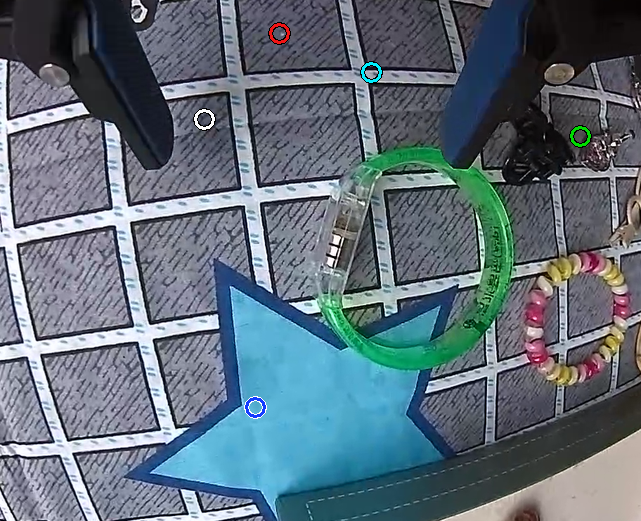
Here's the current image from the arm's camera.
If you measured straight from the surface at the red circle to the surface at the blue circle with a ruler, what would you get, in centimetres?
13 cm
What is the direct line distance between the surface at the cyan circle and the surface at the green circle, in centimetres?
11 cm
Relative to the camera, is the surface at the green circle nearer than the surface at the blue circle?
no
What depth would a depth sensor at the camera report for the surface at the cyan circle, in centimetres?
14 cm
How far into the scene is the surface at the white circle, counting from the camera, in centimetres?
13 cm
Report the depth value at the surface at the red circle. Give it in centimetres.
14 cm
